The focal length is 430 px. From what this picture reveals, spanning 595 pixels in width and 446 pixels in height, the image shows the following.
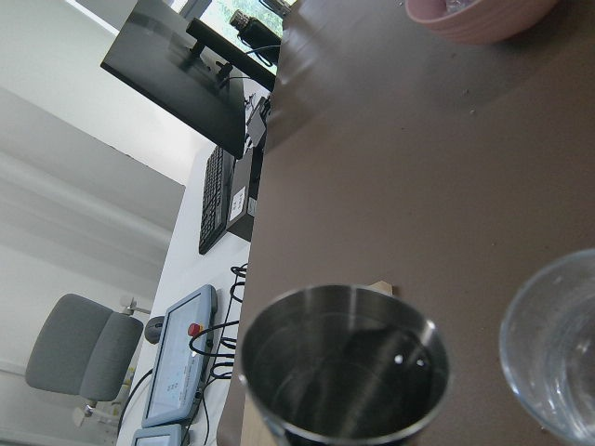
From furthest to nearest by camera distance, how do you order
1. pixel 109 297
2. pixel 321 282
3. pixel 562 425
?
pixel 109 297, pixel 321 282, pixel 562 425

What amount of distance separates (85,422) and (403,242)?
2.321m

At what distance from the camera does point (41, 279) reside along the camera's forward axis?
232.5 centimetres

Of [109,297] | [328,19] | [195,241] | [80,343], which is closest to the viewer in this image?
[328,19]

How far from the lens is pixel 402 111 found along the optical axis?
23.67 inches

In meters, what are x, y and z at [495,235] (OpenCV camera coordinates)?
(0.183, 0.009, 0.401)

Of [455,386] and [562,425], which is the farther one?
[455,386]

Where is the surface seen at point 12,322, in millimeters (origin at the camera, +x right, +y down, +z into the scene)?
(-1434, 490, 2163)

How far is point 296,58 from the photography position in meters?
1.032

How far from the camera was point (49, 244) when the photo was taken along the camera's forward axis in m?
2.409

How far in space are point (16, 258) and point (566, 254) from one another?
2.579 meters

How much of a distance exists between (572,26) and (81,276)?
102.05 inches

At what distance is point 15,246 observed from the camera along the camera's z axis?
229.1 cm

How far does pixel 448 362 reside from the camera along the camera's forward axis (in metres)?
0.193

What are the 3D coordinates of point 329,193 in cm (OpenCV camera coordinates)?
(4.8, -4.8, 65.2)

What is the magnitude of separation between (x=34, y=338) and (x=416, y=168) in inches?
92.10

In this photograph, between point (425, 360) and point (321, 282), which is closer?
point (425, 360)

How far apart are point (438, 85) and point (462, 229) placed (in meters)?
0.231

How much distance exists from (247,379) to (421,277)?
29.5cm

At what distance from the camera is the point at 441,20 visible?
17.65 inches

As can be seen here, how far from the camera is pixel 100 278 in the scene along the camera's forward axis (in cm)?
255.3

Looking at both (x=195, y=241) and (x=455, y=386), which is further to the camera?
(x=195, y=241)

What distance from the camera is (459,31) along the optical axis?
45.9cm
